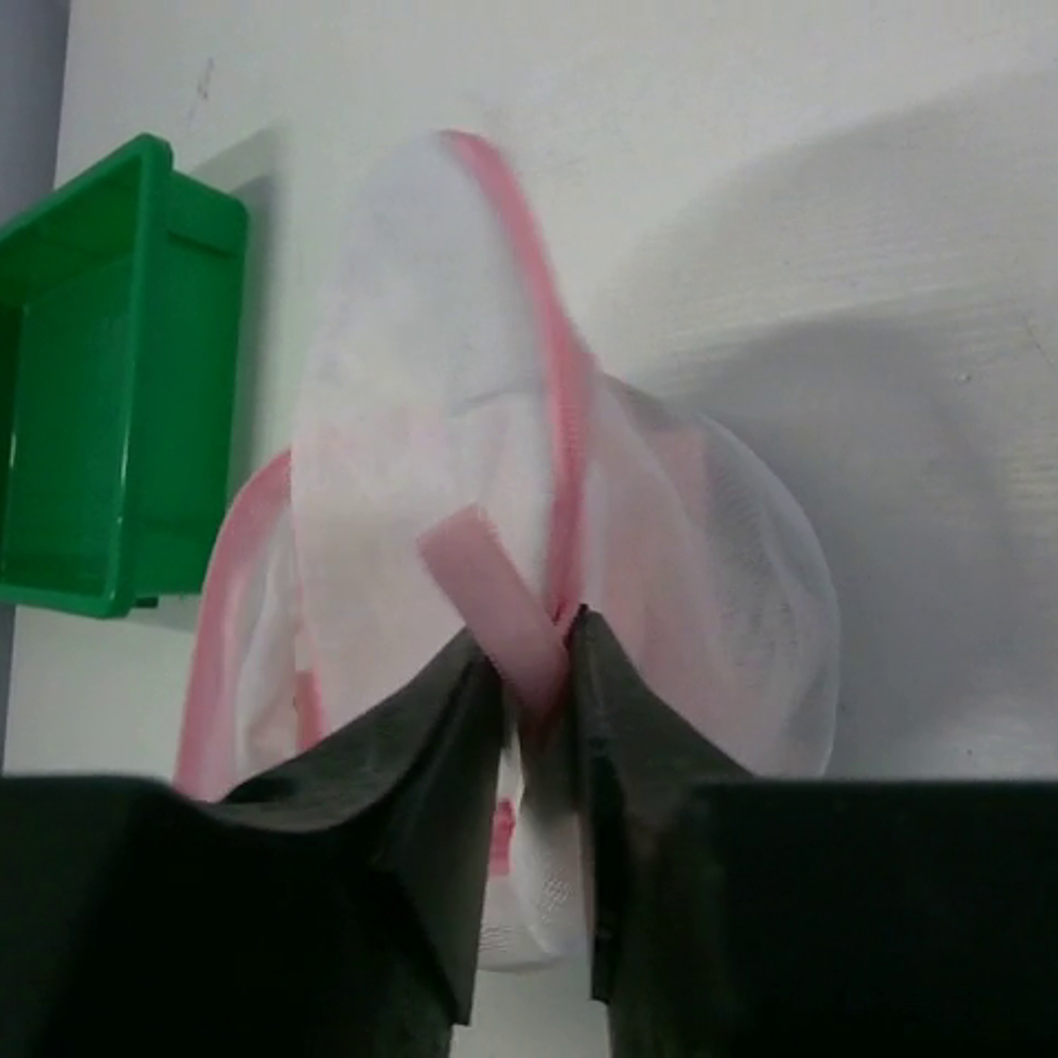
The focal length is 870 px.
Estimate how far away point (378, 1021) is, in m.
0.07
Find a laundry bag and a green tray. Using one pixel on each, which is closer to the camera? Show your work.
Laundry bag: at (474, 483), depth ≈ 16.1 cm
Green tray: at (82, 358), depth ≈ 61.4 cm
Comparison: 16.1 < 61.4
Closer to the camera: laundry bag
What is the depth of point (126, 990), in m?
0.03
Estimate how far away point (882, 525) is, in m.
0.24
